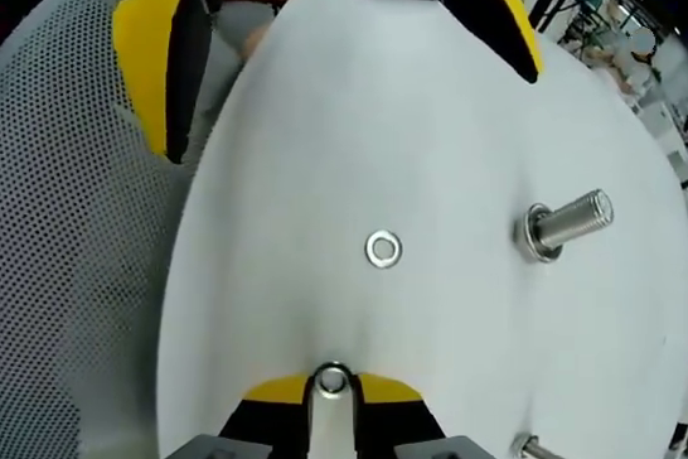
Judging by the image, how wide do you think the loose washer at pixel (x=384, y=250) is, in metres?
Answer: 0.020 metres
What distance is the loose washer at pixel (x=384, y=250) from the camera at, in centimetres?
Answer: 13.5 centimetres
